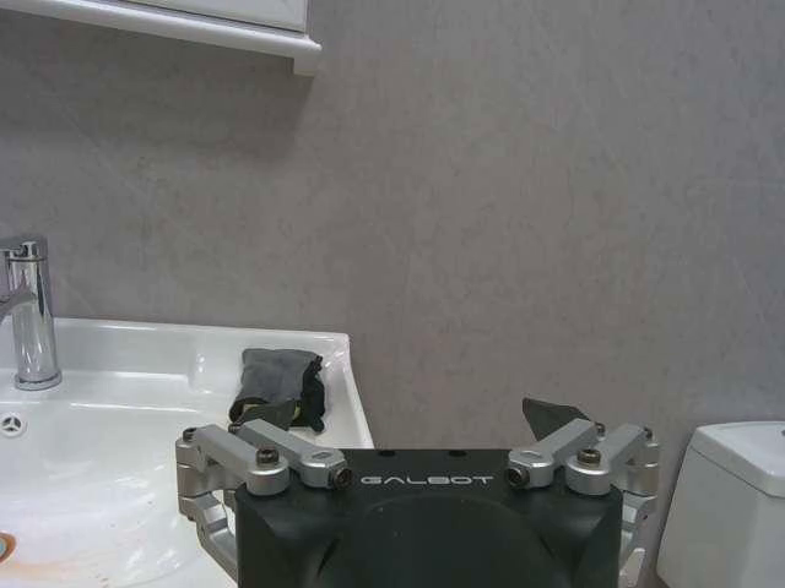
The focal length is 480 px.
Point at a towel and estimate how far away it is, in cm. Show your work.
Position in the image: (277, 388)
Opposite edges: (240, 385), (323, 392)
Size in the image = √((323 - 240)² + (392 - 385)²) = 83 px
Actual size ≈ 10.1 cm
Distance = focal length × actual size / size in the image = 480 × 10.1 / 83 = 58.4 cm
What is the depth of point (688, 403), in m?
0.897
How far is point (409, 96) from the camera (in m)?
0.682
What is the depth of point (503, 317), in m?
0.793
